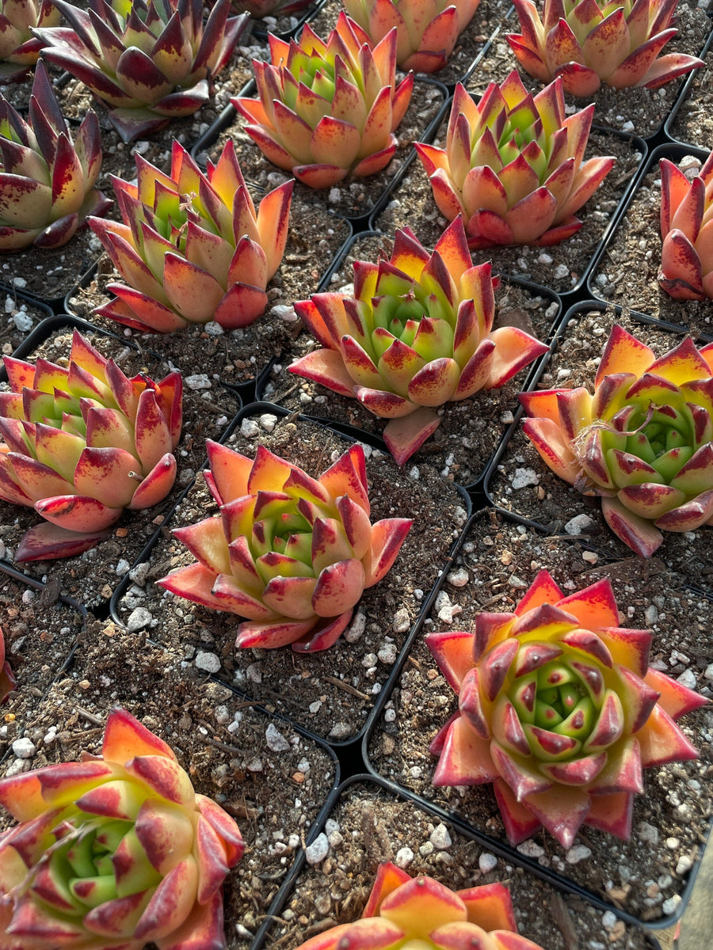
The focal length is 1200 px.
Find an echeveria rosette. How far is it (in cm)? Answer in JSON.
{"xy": [557, 711], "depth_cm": 31.8}
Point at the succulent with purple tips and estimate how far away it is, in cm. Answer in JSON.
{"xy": [413, 336], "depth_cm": 37.4}
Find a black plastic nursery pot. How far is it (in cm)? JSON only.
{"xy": [374, 621], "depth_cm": 36.6}
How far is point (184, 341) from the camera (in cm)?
42.1
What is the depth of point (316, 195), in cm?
45.9
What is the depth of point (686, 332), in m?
0.41
